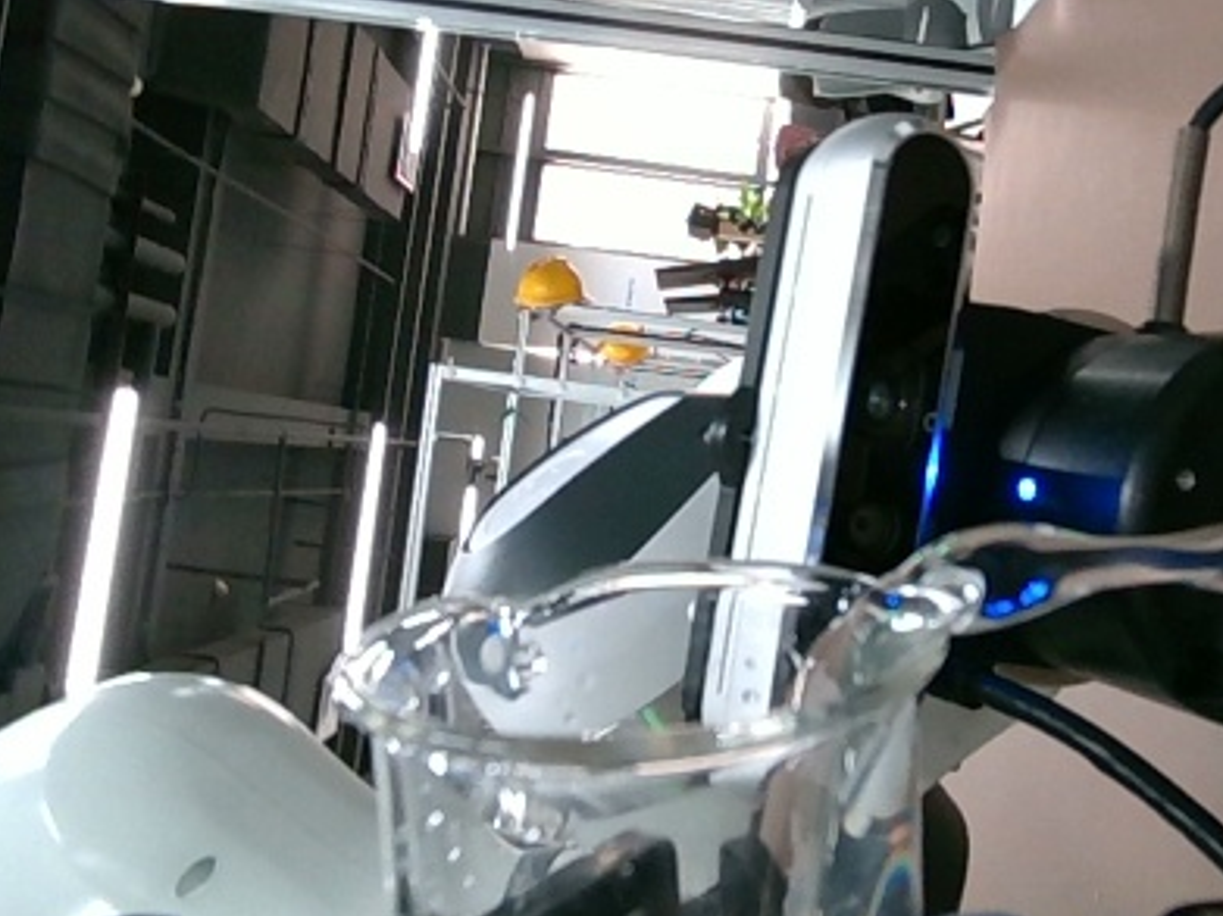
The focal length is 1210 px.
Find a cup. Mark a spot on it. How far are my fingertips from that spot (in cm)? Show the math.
Where the fingertips would meet: pixel (708, 842), depth ≈ 16.4 cm
Cup: pixel (661, 905), depth ≈ 9.6 cm
Ahead = object depth − fingertip depth = 9.6 − 16.4 = -6.8 cm
Right of the fingertips ≈ 0.1 cm
Down from the fingertips ≈ -2.0 cm
Distance = √(ahead² + right² + down²) = √((-6.8)² + 0.1² + (-2.0)²) = 7.1 cm
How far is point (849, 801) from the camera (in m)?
0.103
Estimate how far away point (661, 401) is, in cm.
29.5
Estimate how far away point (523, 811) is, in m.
0.091
